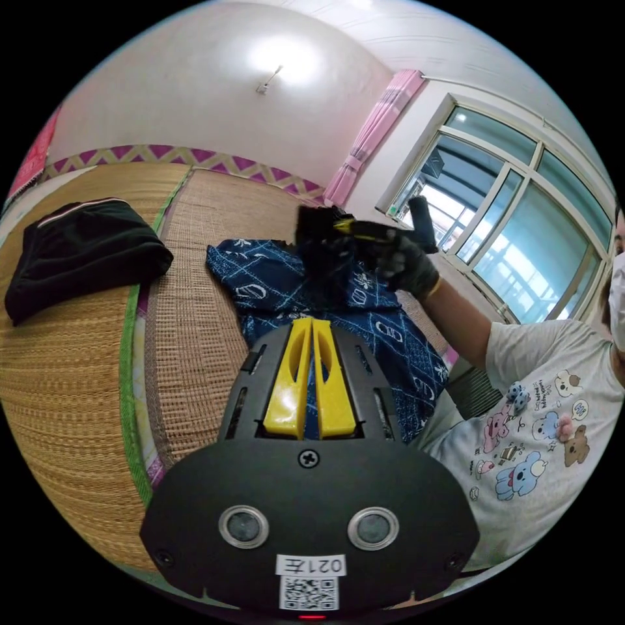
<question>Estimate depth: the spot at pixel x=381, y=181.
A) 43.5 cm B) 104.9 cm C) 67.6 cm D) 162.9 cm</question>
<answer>D)</answer>
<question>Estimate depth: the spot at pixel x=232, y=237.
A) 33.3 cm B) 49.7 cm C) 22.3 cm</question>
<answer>B)</answer>
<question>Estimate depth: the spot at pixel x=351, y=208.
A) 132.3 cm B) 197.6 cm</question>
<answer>B)</answer>
